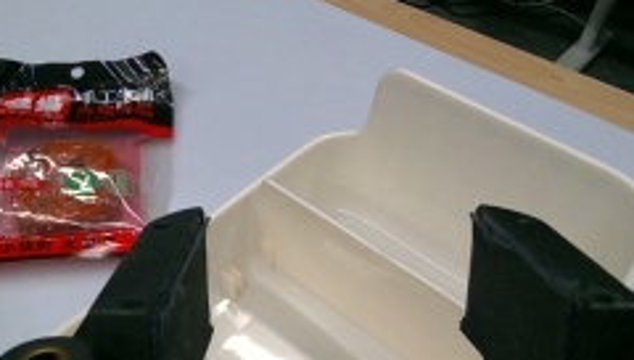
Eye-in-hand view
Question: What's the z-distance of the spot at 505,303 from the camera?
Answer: About 8.6 centimeters

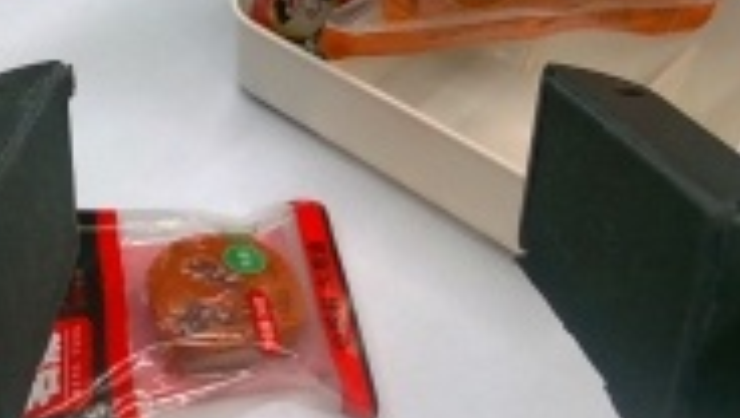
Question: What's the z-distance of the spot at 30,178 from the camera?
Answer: About 8.4 centimeters

